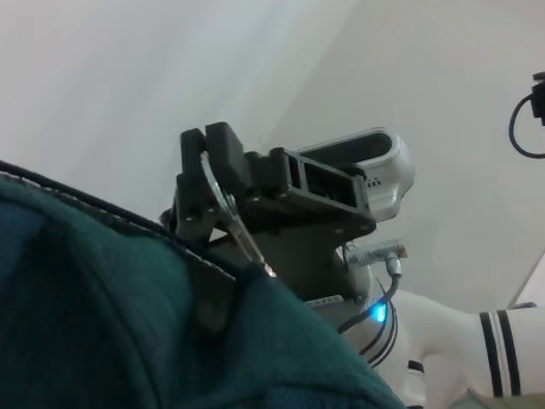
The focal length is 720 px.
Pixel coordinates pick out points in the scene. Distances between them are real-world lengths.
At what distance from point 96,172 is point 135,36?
0.646ft

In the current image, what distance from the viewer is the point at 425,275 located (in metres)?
1.648

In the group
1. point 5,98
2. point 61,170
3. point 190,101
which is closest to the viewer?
point 5,98

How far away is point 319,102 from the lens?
1.667 m

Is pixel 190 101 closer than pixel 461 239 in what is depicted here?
Yes

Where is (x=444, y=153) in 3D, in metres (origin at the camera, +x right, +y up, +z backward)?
(0.393, 0.116, -1.670)

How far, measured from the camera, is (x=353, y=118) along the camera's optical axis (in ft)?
5.467

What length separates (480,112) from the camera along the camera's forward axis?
167.5 centimetres

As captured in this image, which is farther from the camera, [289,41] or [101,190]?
[289,41]

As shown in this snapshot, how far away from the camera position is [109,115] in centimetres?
87.8

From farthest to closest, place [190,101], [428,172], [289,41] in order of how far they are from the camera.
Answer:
[428,172] → [289,41] → [190,101]

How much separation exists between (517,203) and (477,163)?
0.129 m

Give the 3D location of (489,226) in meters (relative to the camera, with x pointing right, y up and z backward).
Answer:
(0.497, -0.050, -1.677)

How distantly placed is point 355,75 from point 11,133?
108.5 centimetres

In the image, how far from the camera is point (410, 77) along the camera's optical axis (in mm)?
1674

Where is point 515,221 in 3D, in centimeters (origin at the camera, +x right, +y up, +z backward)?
(55.7, -4.0, -168.1)

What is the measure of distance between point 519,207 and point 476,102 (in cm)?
25.9

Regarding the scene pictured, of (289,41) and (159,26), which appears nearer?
(159,26)

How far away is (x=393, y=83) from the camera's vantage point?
5.489ft

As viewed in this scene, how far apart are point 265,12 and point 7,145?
568 mm

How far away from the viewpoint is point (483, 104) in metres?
1.675

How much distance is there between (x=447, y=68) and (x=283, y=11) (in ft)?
1.900

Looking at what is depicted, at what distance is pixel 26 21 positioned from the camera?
637mm
